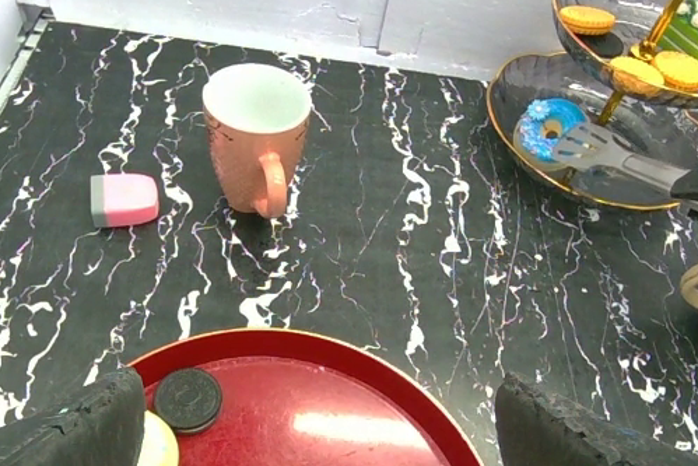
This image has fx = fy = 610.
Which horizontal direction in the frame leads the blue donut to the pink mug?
Left
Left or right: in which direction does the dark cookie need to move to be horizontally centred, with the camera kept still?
Right
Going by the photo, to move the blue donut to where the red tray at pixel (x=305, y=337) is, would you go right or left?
Left
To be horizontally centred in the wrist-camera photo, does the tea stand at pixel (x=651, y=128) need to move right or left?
Left
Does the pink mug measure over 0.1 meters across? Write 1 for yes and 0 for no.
0
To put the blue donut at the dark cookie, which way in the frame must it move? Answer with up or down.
Down
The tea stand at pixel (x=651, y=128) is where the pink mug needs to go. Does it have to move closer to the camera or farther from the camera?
Farther
